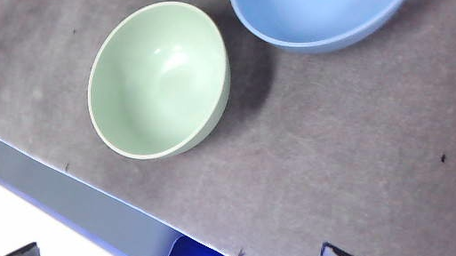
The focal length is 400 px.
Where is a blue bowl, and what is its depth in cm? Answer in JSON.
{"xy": [302, 7], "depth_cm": 33.2}
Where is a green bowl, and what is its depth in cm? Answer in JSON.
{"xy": [160, 81], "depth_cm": 39.5}
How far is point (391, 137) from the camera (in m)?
0.291
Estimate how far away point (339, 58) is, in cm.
31.8
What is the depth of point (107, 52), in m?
0.371
